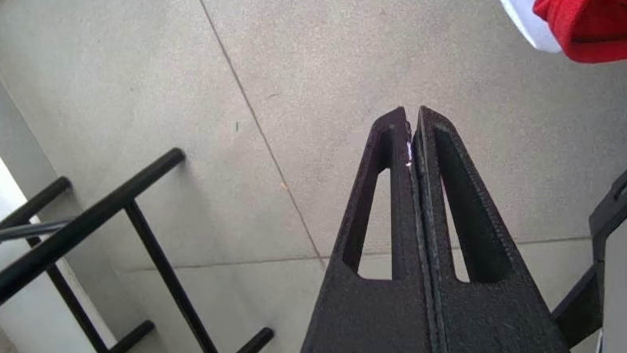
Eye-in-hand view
1. Compare the spot at pixel (112, 179) with the floor at (301, 12): which one is closer to the camera? Answer in a sentence.
Pretty sure it's the floor at (301, 12).
2. Compare the spot at pixel (90, 186) with the spot at pixel (125, 130): which one is closer to the camera? Answer in a sentence.
Pretty sure it's the spot at pixel (125, 130).
3. Compare the spot at pixel (245, 278) with the spot at pixel (56, 306): which one is closer to the camera? Answer in a sentence.
Pretty sure it's the spot at pixel (245, 278).
4. Compare the spot at pixel (597, 273) with the spot at pixel (11, 83): which one is closer to the camera? Answer in a sentence.
Pretty sure it's the spot at pixel (597, 273).
5. Report the point-to-point distance between the spot at pixel (56, 306) and the spot at pixel (125, 130). Round it. Tell me briefly.
About 50 centimeters, straight-line.
6. What distance separates the spot at pixel (597, 273) from the floor at (301, 12)? Round it. Tell me briefly.
Just about 47 centimeters.
7. How far is the spot at pixel (112, 179) to the spot at pixel (245, 278)? Round it. Tell me briefly.
Just about 34 centimeters.
